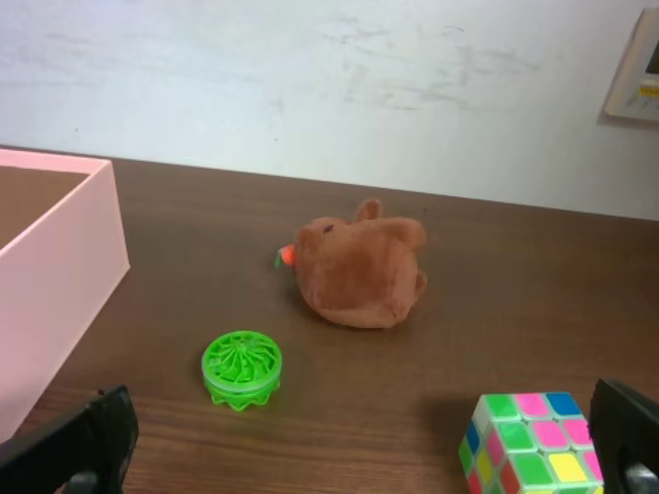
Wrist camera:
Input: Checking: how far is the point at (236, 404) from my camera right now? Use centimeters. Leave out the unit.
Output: 29.0
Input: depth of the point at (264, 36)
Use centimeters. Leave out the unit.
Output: 53.8
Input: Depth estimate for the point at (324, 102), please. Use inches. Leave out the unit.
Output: 22.6
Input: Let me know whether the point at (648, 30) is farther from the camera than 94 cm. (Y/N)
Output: N.
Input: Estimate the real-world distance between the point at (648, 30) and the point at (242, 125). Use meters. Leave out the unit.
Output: 0.499
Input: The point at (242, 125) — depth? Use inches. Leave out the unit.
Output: 23.5
